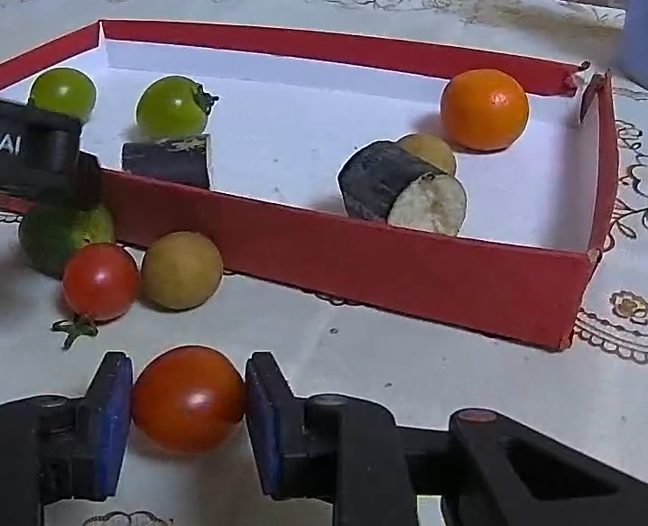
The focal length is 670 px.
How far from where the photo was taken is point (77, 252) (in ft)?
0.706

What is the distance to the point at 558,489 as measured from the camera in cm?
8.0

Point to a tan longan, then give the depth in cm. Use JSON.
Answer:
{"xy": [182, 271], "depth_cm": 21.0}

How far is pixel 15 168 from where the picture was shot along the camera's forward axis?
5.33 inches

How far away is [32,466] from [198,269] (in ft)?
0.461

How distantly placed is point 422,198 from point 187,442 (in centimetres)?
13.3

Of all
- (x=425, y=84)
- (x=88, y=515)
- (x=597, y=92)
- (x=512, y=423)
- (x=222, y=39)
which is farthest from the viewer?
(x=222, y=39)

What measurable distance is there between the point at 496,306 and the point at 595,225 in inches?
2.02

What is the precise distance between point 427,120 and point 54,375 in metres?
0.234

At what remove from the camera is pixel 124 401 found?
11.5 cm

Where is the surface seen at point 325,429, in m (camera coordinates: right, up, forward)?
(0.001, -0.025, 0.102)

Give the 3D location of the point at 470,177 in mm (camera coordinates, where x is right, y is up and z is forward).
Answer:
(67, 37, 298)

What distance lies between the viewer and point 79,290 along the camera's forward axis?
0.662 ft

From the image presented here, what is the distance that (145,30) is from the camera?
1.337ft

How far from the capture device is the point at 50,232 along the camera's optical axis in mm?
222

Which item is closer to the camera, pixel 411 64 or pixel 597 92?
pixel 597 92

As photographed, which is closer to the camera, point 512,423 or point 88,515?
point 512,423

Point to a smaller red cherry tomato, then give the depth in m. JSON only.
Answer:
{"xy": [101, 281], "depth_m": 0.203}

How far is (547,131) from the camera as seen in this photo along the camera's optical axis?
0.339m
